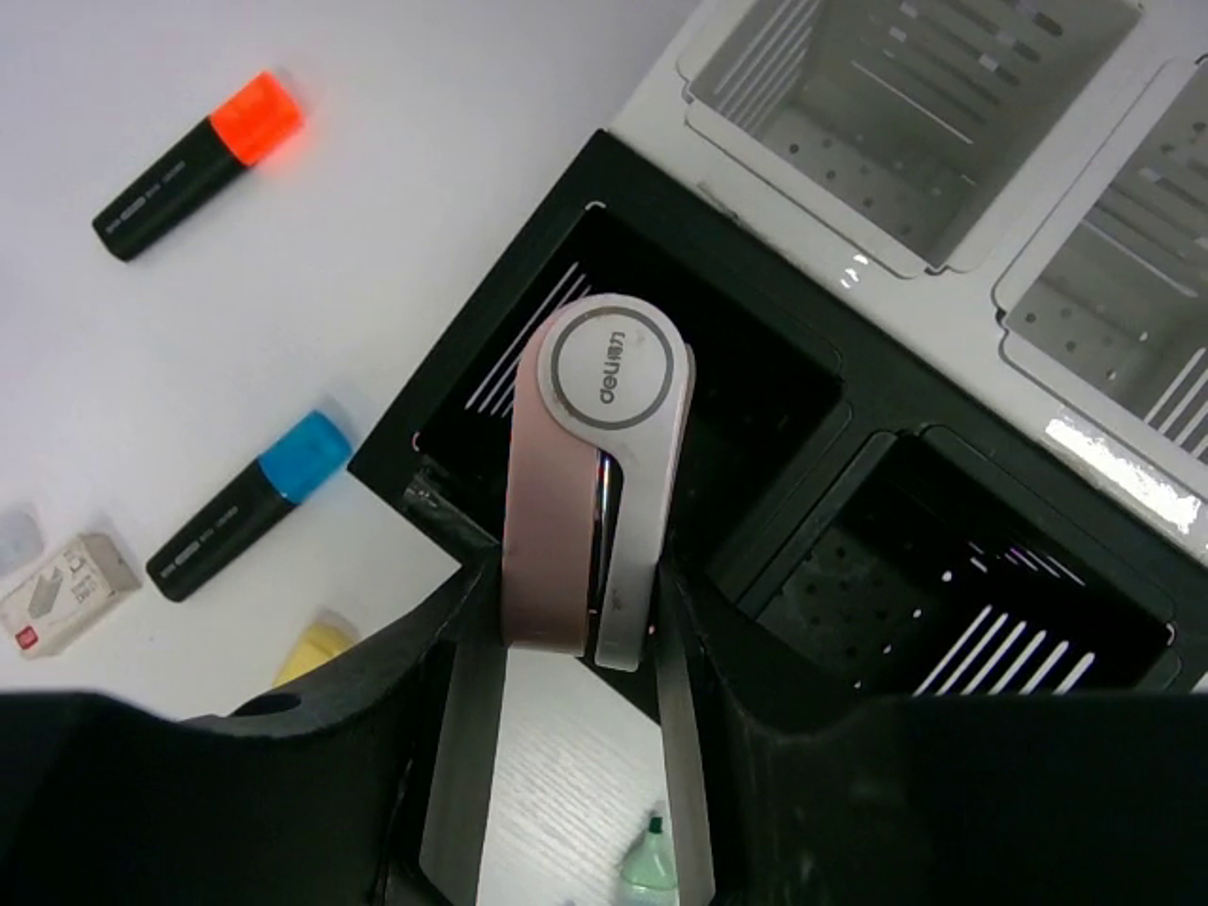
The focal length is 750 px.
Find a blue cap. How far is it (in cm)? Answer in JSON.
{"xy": [312, 452], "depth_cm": 30.8}
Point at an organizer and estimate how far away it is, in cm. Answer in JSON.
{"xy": [903, 108], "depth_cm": 25.5}
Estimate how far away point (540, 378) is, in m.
0.126
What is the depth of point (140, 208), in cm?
32.1
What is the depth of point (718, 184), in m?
0.179
